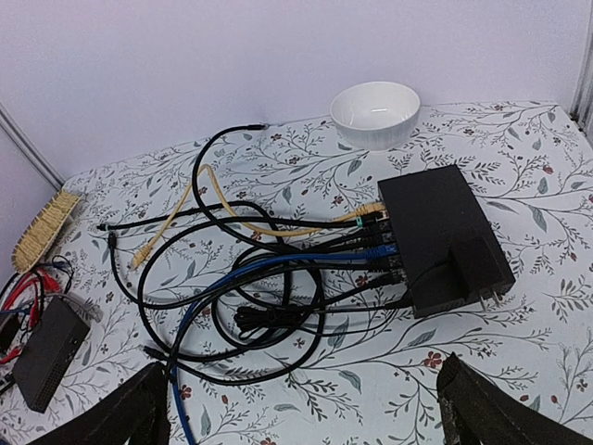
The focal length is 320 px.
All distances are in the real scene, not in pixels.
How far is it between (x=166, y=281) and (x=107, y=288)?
0.381ft

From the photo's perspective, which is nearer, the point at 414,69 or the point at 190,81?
the point at 414,69

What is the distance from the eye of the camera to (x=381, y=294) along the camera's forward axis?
11.59 inches

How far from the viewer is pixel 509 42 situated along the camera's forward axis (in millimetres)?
340

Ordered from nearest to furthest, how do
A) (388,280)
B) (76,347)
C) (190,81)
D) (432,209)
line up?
(388,280)
(432,209)
(76,347)
(190,81)

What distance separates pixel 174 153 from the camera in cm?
56.8

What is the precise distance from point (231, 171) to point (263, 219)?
139mm

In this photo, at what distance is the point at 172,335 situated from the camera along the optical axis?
1.069 ft

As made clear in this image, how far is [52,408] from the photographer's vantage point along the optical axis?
0.955ft

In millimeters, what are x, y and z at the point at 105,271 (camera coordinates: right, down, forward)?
(-298, 78, 423)

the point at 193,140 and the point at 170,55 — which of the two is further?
the point at 193,140

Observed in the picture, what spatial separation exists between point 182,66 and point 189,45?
39 millimetres

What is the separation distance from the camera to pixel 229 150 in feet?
1.691

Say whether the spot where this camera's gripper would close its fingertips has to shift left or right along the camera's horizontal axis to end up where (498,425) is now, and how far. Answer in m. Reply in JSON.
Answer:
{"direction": "right", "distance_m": 0.048}

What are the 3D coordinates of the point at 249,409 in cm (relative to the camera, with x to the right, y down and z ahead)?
(-4.5, 17.5, 25.6)

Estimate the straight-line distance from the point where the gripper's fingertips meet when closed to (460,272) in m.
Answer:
0.201

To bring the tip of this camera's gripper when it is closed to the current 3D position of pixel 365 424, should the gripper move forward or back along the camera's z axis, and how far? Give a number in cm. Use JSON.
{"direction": "forward", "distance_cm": 13.0}

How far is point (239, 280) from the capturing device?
316 mm

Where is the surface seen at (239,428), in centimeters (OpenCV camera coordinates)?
(-5.4, 19.2, 24.6)

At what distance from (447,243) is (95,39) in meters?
0.594

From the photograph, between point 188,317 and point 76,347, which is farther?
point 76,347

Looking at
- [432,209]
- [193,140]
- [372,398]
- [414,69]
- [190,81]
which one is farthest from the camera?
[193,140]

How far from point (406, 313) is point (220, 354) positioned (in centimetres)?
18.6

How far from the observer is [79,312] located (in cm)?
38.4

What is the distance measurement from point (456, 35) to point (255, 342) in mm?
468

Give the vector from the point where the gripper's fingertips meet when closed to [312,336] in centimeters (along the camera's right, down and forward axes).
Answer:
(1.3, 5.8, 19.4)

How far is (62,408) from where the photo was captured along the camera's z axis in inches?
11.41
